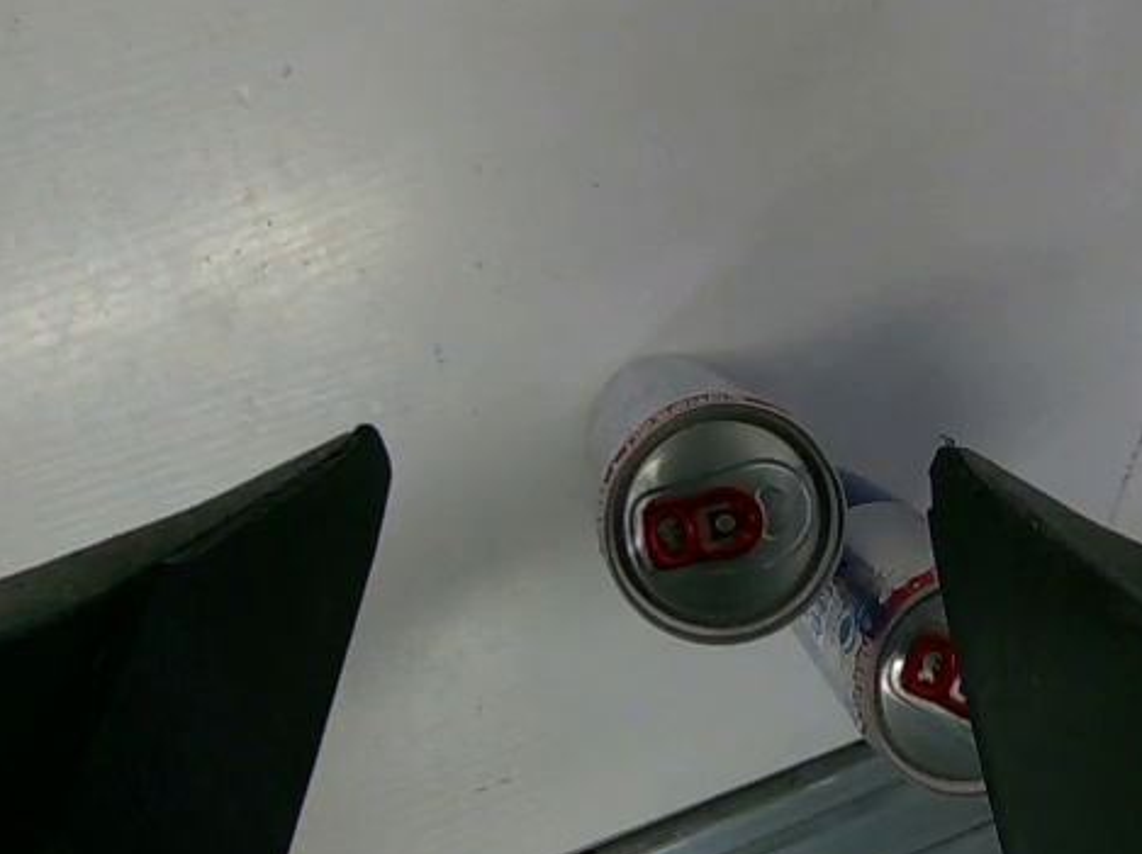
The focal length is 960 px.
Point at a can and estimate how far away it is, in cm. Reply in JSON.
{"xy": [721, 499], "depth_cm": 19.7}
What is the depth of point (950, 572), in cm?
13.8
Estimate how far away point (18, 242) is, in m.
0.30
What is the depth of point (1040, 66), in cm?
33.8
